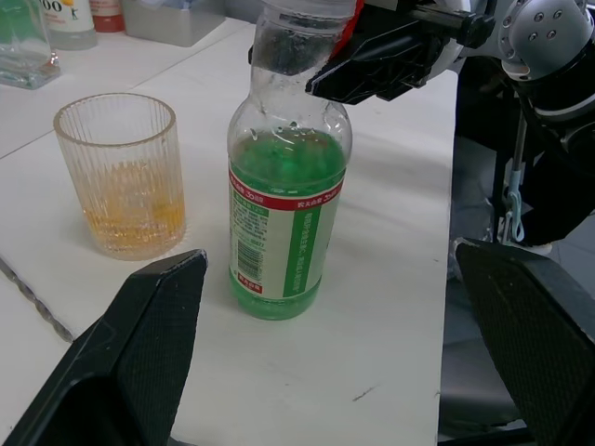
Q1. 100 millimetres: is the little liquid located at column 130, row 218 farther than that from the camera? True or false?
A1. True

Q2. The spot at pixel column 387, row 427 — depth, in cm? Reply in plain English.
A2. The z-distance from the camera to the spot at pixel column 387, row 427 is 19.4 centimetres.

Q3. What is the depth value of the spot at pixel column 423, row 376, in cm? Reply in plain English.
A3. From the viewpoint of this photo, the spot at pixel column 423, row 376 is 21.7 centimetres away.

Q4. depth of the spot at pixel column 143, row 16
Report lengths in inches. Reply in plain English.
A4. The spot at pixel column 143, row 16 lies at roughly 21.3 inches from the camera.

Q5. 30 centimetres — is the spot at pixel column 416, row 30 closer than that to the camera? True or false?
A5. True

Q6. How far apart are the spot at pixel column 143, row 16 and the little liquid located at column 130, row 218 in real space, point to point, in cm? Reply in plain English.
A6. The 3D distance between the spot at pixel column 143, row 16 and the little liquid located at column 130, row 218 comes to 44.4 centimetres.

